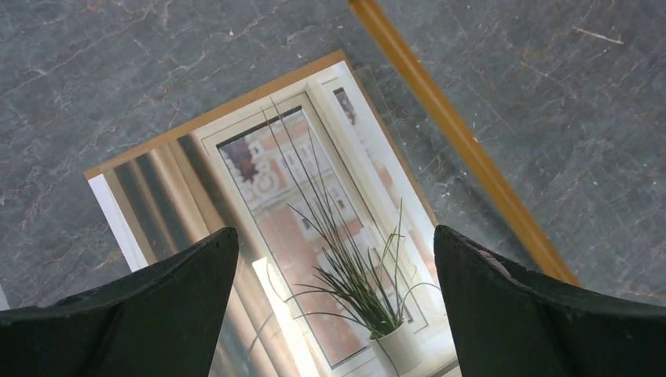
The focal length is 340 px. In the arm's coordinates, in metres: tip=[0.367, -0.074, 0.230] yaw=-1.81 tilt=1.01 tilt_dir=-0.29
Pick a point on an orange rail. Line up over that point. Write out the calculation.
Orange rail: at (517, 215)
Spot straight below the gripper: (320, 232)
Offset right in the image ≈ 0.213 m
Offset up in the image ≈ 0.017 m
Image right, in the arm's axes = (cos(yaw), sin(yaw)) = (cos(-1.81), sin(-1.81)) = (-0.237, -0.972)
Image up, in the arm's axes = (-sin(yaw), cos(yaw)) = (0.972, -0.237)
Move = offset right × image right + offset up × image up = 0.213 × (-0.237, -0.972) + 0.017 × (0.972, -0.237) = (-0.034, -0.211) m
New position = tip + move = (0.367, -0.074) + (-0.034, -0.211) = (0.333, -0.285) m
Length of the move = √((-0.034)² + (-0.211)²) = 0.214 m
Lined up before moving (within 0.02 m)? 0.214 ≥ 0.02, so no
